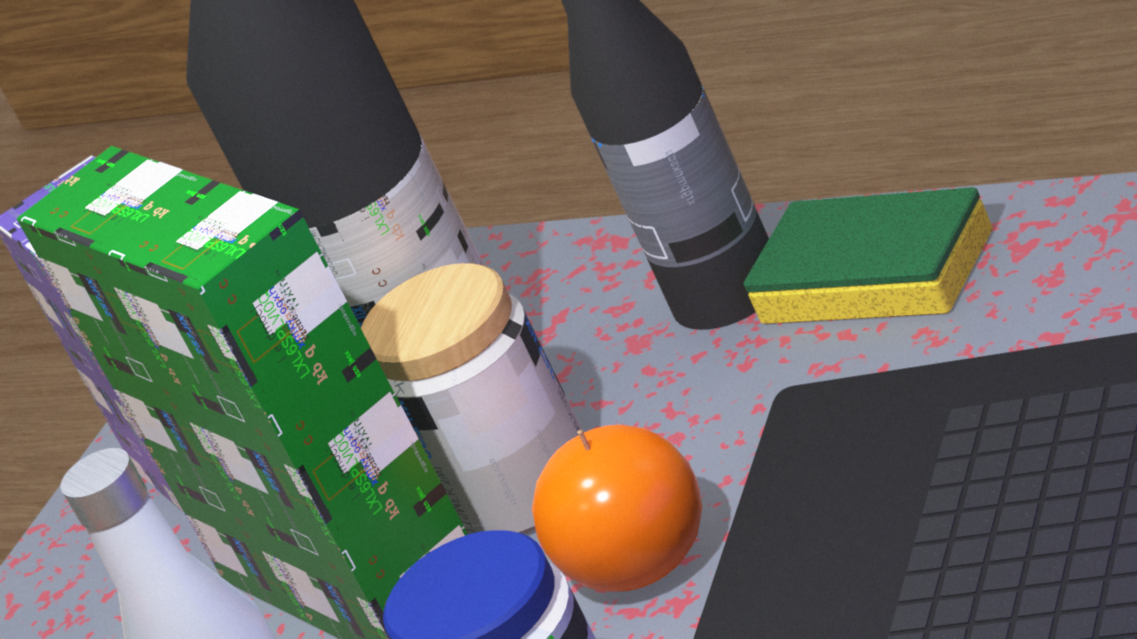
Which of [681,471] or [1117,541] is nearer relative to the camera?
[1117,541]

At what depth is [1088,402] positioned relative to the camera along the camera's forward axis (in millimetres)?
1565

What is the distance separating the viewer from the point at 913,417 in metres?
1.61

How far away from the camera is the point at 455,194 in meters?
3.49

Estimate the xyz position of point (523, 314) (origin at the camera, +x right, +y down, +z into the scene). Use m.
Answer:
(-0.021, -0.002, 1.649)

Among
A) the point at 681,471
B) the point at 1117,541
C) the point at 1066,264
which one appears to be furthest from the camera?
the point at 1066,264

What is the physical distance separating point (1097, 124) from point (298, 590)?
63.68 inches

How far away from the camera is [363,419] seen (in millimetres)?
1575

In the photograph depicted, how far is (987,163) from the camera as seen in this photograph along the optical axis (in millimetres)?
3155

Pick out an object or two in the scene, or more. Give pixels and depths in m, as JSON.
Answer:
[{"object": "sponge", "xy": [869, 256], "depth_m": 1.704}]

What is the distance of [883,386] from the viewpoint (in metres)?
1.64

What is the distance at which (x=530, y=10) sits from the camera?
3.57 metres

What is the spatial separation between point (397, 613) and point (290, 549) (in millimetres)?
172

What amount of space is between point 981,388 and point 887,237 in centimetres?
13.1

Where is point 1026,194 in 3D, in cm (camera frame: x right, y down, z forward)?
(22.7, -6.2, 174.5)

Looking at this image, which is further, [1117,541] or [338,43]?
[338,43]

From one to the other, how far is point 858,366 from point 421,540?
231 millimetres

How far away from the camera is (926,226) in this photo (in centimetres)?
170.6
